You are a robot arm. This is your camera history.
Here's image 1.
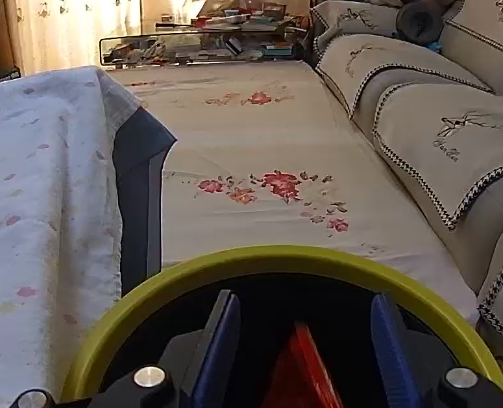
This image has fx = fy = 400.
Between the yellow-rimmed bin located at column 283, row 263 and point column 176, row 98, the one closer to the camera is the yellow-rimmed bin located at column 283, row 263.
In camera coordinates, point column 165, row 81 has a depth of 1.97 m.
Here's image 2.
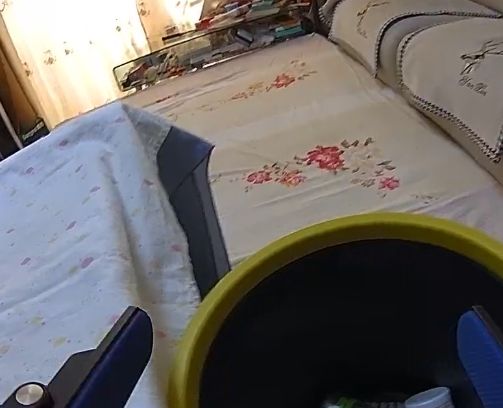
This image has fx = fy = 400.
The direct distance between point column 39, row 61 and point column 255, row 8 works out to 1.54 m.
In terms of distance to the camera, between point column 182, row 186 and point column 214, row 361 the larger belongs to point column 182, row 186.
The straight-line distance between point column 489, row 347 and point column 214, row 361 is 0.19 m.
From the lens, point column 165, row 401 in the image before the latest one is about 0.07 m away.
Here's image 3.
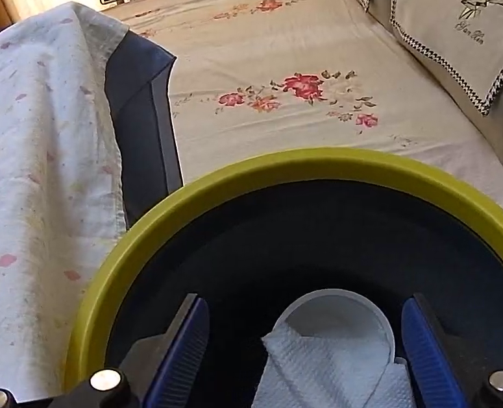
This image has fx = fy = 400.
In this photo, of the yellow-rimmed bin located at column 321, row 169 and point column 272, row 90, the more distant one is point column 272, row 90.
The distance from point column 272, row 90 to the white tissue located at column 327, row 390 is 0.97 m.
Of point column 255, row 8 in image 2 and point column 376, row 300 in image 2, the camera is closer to point column 376, row 300 in image 2.
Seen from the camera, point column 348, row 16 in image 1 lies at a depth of 1.76 m.
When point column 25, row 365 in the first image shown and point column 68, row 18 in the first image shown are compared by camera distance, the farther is point column 68, row 18 in the first image shown.
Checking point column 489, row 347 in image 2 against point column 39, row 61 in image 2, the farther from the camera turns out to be point column 39, row 61 in image 2.
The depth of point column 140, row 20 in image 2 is 2.43 m.
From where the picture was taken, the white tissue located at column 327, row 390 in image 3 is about 0.25 m away.
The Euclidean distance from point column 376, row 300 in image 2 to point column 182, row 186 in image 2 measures 0.30 m.
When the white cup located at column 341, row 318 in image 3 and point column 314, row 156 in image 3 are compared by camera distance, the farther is the white cup located at column 341, row 318 in image 3.
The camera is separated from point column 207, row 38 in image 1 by 2.26 m.
